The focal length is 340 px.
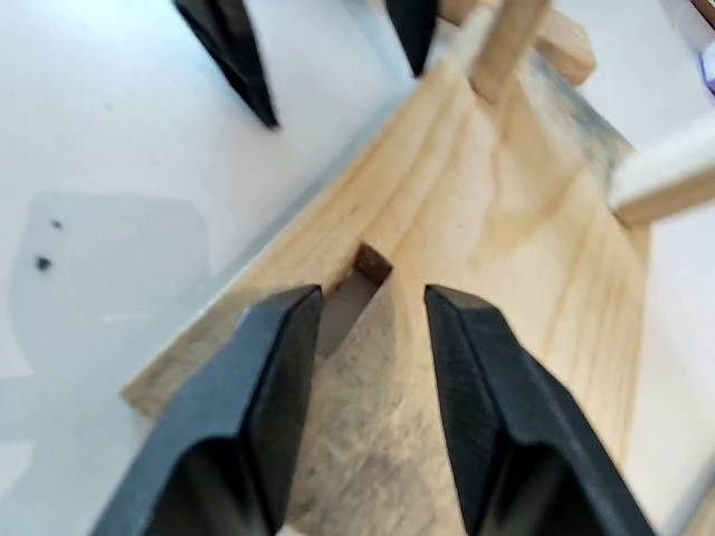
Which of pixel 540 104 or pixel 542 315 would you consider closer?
pixel 542 315

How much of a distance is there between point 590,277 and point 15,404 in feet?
0.687

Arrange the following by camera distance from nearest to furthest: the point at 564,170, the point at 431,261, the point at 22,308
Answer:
the point at 22,308 < the point at 431,261 < the point at 564,170

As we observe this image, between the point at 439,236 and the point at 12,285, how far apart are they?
0.129 m

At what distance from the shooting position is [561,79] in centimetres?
20.2

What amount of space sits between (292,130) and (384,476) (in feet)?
0.429

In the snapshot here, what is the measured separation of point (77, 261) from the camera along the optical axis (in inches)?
3.79

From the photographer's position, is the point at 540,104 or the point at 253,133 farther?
the point at 540,104

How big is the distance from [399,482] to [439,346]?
4.3 cm

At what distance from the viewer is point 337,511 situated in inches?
3.49

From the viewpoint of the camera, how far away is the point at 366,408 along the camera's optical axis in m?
0.099

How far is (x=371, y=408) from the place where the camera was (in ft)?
0.324

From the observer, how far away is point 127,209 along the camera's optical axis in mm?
106

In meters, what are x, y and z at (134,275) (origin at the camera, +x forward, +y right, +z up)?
(0.101, -0.067, 0.003)

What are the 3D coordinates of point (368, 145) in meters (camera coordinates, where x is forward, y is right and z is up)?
(0.126, 0.002, 0.052)

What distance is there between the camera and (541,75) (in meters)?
0.195

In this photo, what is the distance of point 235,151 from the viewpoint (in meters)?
0.126

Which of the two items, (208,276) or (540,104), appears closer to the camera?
(208,276)

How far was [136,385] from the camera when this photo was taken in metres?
0.084

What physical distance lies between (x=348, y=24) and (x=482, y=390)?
192 millimetres

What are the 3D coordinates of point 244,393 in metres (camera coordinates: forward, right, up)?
(0.057, -0.020, -0.018)

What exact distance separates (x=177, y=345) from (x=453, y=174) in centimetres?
11.8

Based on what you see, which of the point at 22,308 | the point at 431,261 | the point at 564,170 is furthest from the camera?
the point at 564,170
